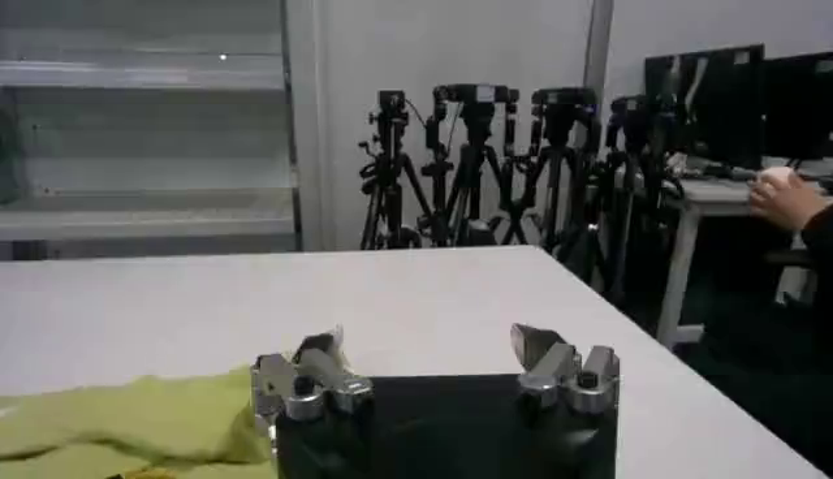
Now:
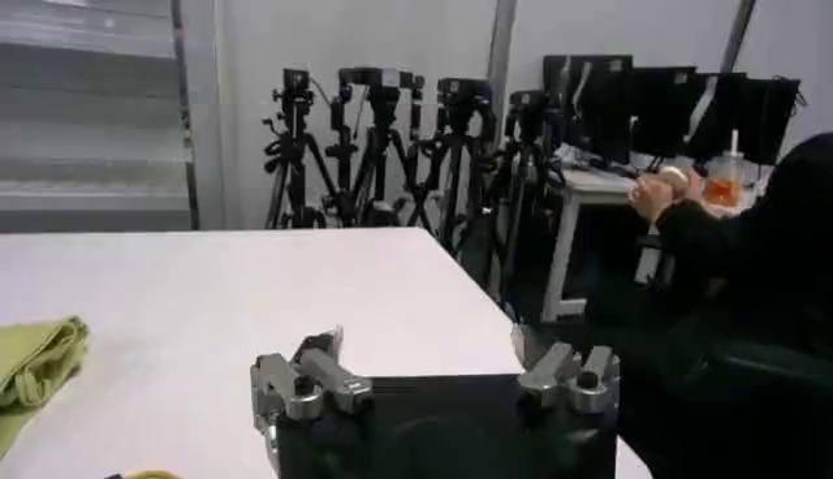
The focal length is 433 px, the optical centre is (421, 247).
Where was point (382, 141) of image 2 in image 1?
[476, 158]
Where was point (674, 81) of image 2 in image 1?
[816, 70]
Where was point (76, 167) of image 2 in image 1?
[195, 196]
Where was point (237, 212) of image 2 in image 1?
[337, 235]
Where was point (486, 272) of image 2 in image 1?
hidden
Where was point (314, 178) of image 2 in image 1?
[409, 199]
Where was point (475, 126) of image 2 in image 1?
[577, 137]
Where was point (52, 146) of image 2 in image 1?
[177, 178]
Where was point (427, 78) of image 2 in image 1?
[521, 91]
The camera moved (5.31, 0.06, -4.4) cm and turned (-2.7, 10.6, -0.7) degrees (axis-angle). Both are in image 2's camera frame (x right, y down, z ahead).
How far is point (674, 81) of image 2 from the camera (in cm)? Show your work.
In image 1: (816, 70)
Lens distortion: small
Corrected for the turn = (816, 70) rotated by (2.7, -10.6, 0.7) degrees = (697, 75)
Shift in x = 697 - 674 = 23 px
Pixels from centre = 697 - 421 = 276 px
Depth = (focal length * move right - pixels from centre * move ahead) / shift = (433 * 5.31 - 276 * (-4.4)) / 23 = (2299.23 - (-1214.4)) / 23 = 3513.63 / 23 = 152.8 cm
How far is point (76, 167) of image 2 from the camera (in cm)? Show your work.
In image 1: (195, 196)
Lens distortion: small
Corrected for the turn = (195, 196) rotated by (2.7, -10.6, 0.7) degrees = (79, 164)
Shift in x = 79 - 76 = 3 px, too small to triangulate
Depth by eye: about 124.6 cm
